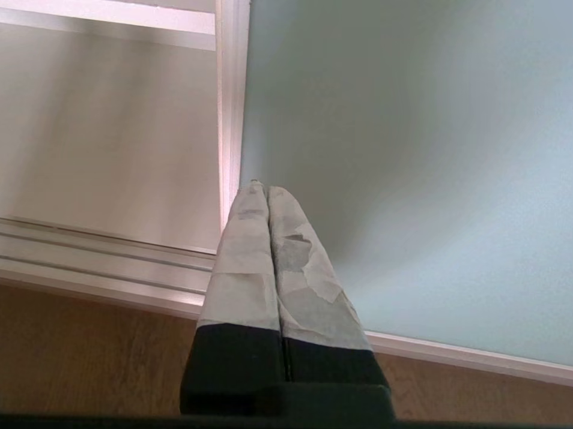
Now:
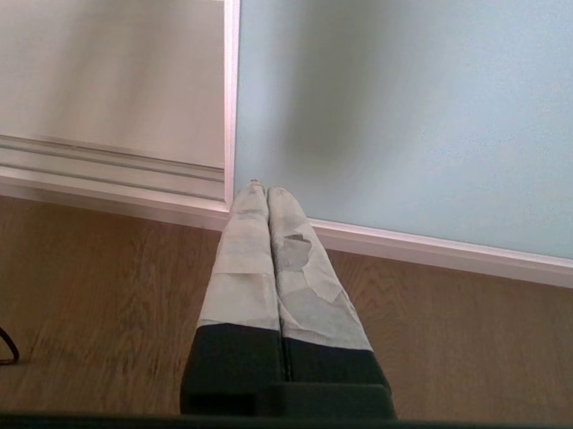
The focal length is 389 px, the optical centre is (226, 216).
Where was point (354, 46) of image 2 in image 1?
[381, 204]
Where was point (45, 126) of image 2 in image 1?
[22, 204]
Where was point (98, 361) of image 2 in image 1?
out of view
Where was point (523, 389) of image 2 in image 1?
out of view
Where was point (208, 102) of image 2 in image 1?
[204, 175]
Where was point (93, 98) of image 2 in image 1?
[76, 170]
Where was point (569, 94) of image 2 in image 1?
out of view
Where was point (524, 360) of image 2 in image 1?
out of view
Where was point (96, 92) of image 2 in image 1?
[79, 162]
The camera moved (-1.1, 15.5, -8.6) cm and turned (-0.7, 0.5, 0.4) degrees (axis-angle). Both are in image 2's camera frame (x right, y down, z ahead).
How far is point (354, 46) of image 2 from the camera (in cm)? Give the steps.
Match in image 1: (381, 204)
Lens distortion: small
Corrected for the turn = (381, 204) rotated by (0.7, -0.5, -0.4) degrees = (377, 198)
Disparity in y = 198 − 46 = 152 px
Pixels from centre = 198 − 216 = -18 px
Depth = (focal length × move down − pixels from centre × move ahead) / disparity = (389 × 15.5 − (-18) × (-8.6)) / 152 = (6029.5 − 154.8) / 152 = 5874.7 / 152 = 38.6 cm
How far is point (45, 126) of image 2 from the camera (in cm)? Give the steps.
Match in image 1: (22, 204)
Lens distortion: small
Corrected for the turn = (22, 204) rotated by (0.7, -0.5, -0.4) degrees = (17, 201)
Disparity in y = 201 − 126 = 75 px
Pixels from centre = 201 − 216 = -15 px
Depth = (focal length × move down − pixels from centre × move ahead) / disparity = (389 × 15.5 − (-15) × (-8.6)) / 75 = (6029.5 − 129) / 75 = 5900.5 / 75 = 78.7 cm
